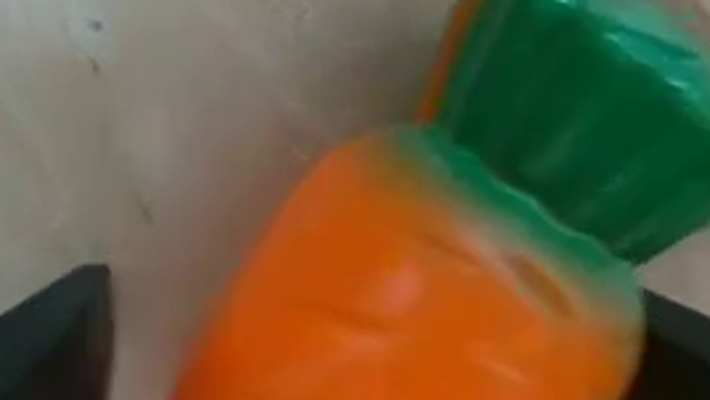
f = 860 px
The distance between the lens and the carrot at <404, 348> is 7.2 centimetres.
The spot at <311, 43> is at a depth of 10.2 centimetres.
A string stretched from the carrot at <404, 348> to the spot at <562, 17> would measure 3.0 centimetres.
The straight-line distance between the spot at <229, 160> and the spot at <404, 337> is 4.1 centimetres.
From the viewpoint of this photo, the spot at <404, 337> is 7.2 centimetres away.
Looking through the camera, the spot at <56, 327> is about 8.7 centimetres away.
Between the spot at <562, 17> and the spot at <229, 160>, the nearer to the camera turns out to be the spot at <562, 17>.
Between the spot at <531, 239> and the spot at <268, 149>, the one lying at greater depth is the spot at <268, 149>.
